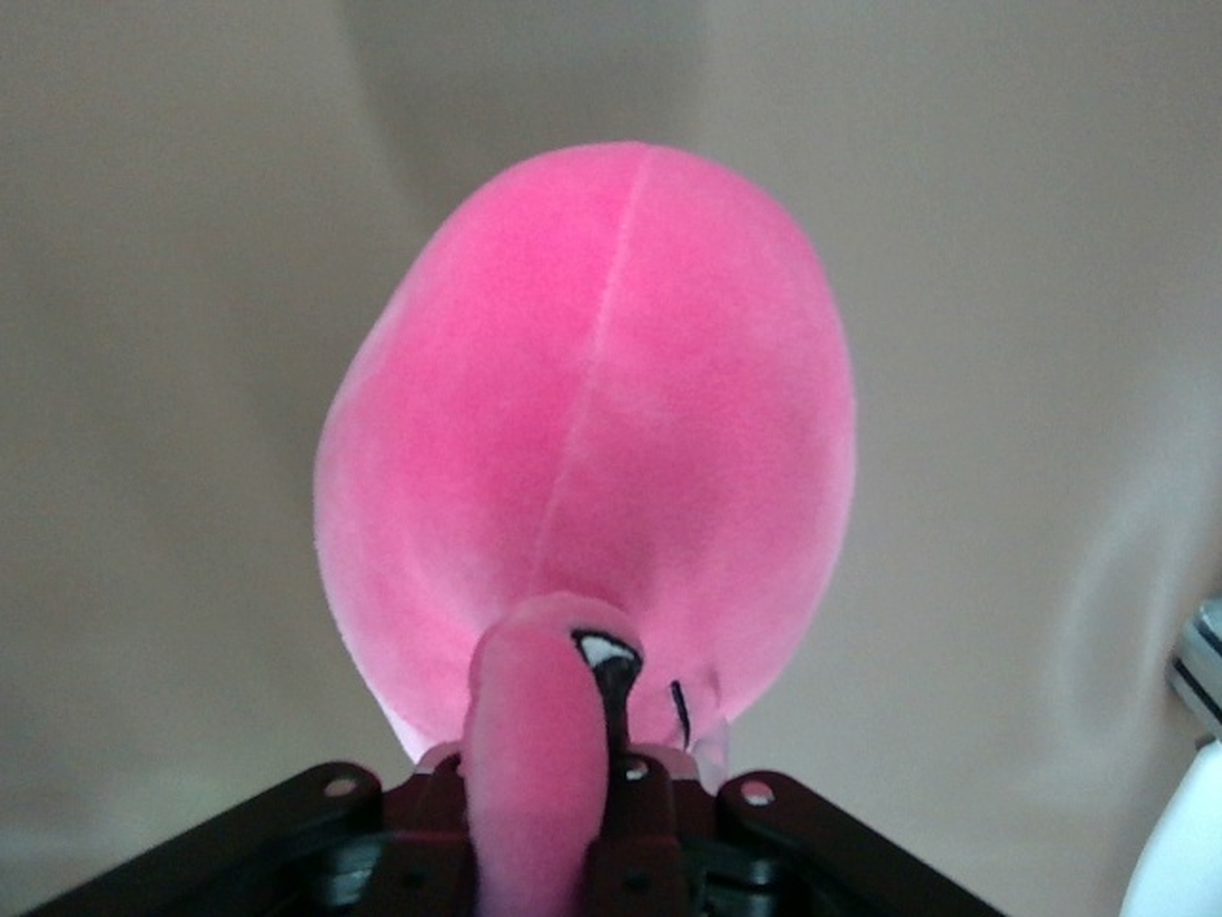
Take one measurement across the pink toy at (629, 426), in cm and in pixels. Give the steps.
True size ≈ 15.1 cm
Endpoints: (384, 708), (800, 232)
Apparent size = √((800 - 384)² + (708 - 232)²) = 632 px
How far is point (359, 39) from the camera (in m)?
0.34
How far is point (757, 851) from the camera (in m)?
0.11
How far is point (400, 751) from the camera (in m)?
0.60
